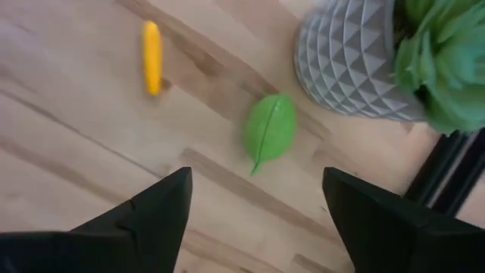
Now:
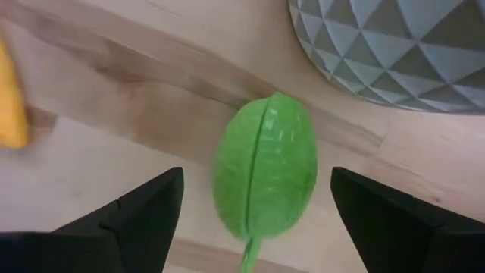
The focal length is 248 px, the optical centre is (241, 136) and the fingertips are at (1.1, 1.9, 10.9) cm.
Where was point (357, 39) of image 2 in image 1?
[320, 75]
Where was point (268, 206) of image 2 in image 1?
[273, 140]
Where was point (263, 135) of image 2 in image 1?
[273, 112]
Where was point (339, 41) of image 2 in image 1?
[313, 75]
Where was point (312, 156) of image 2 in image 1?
[292, 130]
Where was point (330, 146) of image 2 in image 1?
[303, 129]
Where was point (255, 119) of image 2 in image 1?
[270, 105]
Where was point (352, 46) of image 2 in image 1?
[318, 77]
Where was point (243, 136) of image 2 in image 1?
[262, 112]
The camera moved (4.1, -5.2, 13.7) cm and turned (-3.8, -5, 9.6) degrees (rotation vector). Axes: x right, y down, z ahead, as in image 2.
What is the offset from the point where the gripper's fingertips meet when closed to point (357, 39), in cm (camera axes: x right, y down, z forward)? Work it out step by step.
Match in image 1: (320, 75)
Lens distortion: small
Without the rotation = (320, 75) rotated by (3.8, 5, -9.6) degrees = (333, 40)
Shift in x = 333 - 357 = -24 px
Pixels from centre = 333 - 241 = 92 px
Depth = (focal length * move right - pixels from centre * move ahead) / shift = (248 * 4.1 - 92 * 13.7) / (-24) = (1016.8 - 1260.4) / (-24) = -243.6 / (-24) = 10.2 cm
Right of the camera = (x - centre x) * depth / focal length = (357 - 241) * 10.2 / 248 = 4.8 cm
Down from the camera = (y - centre y) * depth / focal length = (39 - 136) * 10.2 / 248 = -4.0 cm
Offset = (right, down, depth) - fingertips = (4.8, -4.0, 10.2) - (1.1, 1.9, 10.9) = (3.7, -5.9, -0.7) cm
Between the fingers? no
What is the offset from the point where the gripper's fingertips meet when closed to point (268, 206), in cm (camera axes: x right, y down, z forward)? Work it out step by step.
Match in image 1: (273, 140)
Lens distortion: small
Without the rotation = (273, 140) rotated by (3.8, 5, -9.6) degrees = (294, 116)
Shift in y = 116 - 206 = -90 px
Pixels from centre = 116 - 136 = -20 px
Depth = (focal length * move down - pixels from centre * move ahead) / shift = (248 * (-5.2) - (-20) * 13.7) / (-90) = (-1289.6 - (-274)) / (-90) = -1015.6 / (-90) = 11.3 cm
Right of the camera = (x - centre x) * depth / focal length = (268 - 241) * 11.3 / 248 = 1.2 cm
Down from the camera = (y - centre y) * depth / focal length = (206 - 136) * 11.3 / 248 = 3.2 cm
Offset = (right, down, depth) - fingertips = (1.2, 3.2, 11.3) - (1.1, 1.9, 10.9) = (0.1, 1.3, 0.4) cm
Between the fingers? maybe
